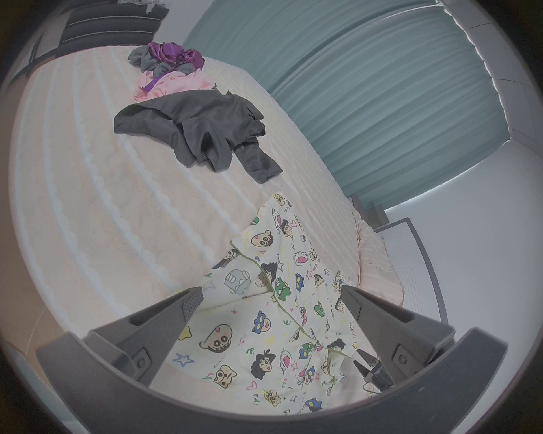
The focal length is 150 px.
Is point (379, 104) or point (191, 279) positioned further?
point (379, 104)

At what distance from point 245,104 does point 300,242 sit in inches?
17.47

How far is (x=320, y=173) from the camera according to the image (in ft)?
3.015

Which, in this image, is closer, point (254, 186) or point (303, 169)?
point (254, 186)

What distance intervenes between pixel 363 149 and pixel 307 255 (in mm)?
1378

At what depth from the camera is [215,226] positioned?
263mm

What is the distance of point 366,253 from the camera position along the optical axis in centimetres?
80.1

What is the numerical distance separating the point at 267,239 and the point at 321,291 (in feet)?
0.830

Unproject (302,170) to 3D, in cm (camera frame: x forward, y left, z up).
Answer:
(69.1, -15.3, 22.7)

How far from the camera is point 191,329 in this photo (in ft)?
0.451

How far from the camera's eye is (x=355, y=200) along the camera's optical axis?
152.1cm

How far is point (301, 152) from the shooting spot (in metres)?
0.821

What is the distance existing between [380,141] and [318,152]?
63.7 centimetres

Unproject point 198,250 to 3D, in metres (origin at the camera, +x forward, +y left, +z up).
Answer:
(0.224, 0.118, -0.056)

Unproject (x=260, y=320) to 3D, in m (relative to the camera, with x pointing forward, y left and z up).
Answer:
(0.229, 0.019, -0.187)

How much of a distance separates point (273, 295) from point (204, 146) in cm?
33.2

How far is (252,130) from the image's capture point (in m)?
0.387

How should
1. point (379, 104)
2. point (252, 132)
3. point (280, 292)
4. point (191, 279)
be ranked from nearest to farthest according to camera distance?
point (191, 279), point (280, 292), point (252, 132), point (379, 104)

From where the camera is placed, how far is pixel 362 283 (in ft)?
2.163

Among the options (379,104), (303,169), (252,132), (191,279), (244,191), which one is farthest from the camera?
(379,104)

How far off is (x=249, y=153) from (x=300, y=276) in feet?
1.229

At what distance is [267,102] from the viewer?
0.836 metres

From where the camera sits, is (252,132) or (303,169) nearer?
(252,132)
